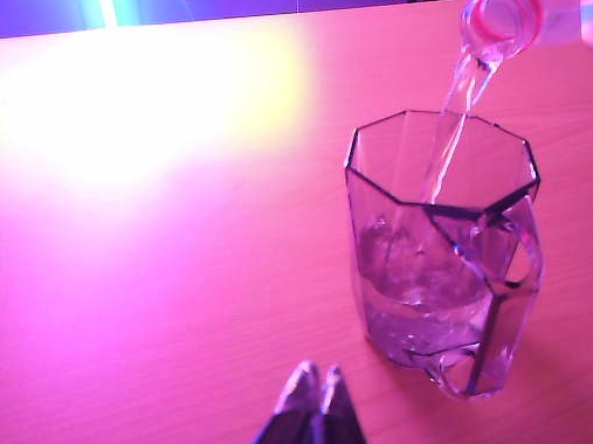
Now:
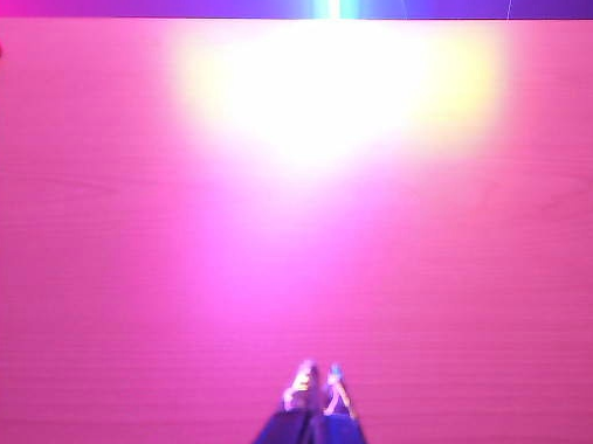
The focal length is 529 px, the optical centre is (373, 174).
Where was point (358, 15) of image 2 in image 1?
[139, 22]
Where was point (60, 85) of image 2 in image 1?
out of view
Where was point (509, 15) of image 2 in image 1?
[298, 8]
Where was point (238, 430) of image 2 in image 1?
out of view
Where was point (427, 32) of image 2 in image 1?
[183, 36]
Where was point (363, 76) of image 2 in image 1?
[107, 91]
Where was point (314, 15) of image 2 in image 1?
[88, 26]
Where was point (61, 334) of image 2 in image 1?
out of view
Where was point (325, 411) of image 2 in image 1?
on the gripper
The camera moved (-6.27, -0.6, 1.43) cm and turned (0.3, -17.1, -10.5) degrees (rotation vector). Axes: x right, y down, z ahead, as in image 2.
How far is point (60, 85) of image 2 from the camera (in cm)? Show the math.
In image 1: out of view, so can't triangulate
Estimated depth ≈ 50.3 cm
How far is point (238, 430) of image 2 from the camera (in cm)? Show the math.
In image 1: out of view, so can't triangulate
Estimated depth ≈ 22.5 cm
